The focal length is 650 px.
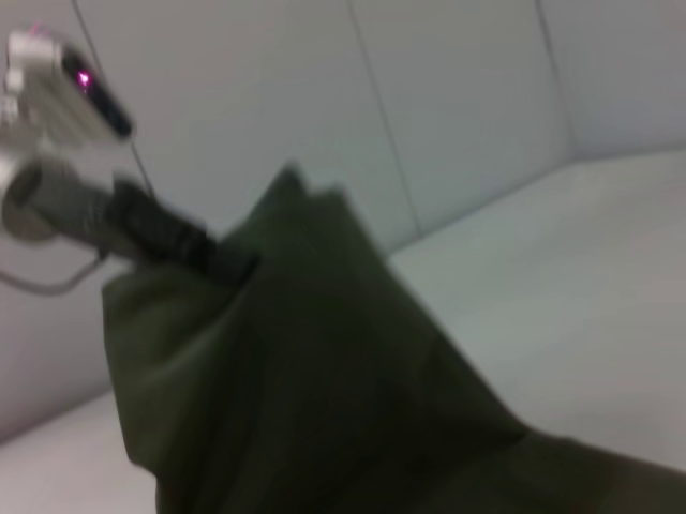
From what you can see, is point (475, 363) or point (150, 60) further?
point (150, 60)

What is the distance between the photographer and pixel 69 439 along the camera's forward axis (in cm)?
70.3

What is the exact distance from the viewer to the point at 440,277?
81.6 centimetres

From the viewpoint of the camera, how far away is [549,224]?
2.932 feet

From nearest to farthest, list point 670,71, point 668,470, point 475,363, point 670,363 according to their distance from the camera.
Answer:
1. point 668,470
2. point 670,363
3. point 475,363
4. point 670,71

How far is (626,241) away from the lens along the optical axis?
0.718 meters

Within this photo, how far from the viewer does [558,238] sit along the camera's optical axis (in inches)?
31.93

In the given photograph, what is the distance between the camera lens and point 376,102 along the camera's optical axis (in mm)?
1016

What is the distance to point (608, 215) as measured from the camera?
83.5cm

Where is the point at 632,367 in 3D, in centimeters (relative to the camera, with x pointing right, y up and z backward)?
(19.7, -7.5, -45.5)

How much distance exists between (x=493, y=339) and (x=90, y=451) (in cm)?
40.8

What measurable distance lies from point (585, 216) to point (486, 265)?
17.0 cm

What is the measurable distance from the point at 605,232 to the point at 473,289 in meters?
0.181

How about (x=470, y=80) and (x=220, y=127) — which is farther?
(x=470, y=80)

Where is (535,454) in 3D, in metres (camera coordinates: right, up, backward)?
(0.110, -0.115, -0.387)

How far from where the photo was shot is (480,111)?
1.125 m

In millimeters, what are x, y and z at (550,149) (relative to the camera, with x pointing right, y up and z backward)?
(374, 207, -1216)

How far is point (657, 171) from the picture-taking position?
38.48 inches

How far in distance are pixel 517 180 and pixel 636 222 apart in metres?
0.426

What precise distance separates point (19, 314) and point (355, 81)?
0.565m

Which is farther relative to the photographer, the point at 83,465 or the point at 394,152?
the point at 394,152

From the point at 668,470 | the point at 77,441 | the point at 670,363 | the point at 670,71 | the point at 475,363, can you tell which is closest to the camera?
the point at 668,470

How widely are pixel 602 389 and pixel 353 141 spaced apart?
0.643 metres
